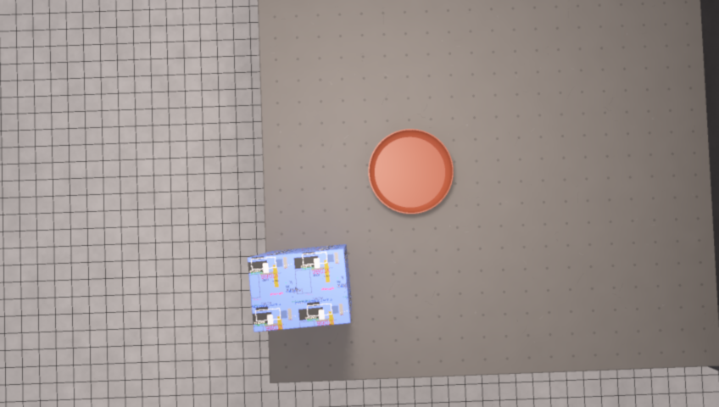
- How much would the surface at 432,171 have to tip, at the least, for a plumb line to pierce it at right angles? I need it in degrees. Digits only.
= 0
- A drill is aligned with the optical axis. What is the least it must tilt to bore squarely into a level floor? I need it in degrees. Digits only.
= 2
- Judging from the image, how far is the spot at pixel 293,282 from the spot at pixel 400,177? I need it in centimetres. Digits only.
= 31
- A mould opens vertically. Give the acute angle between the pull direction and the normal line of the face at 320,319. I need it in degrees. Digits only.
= 0
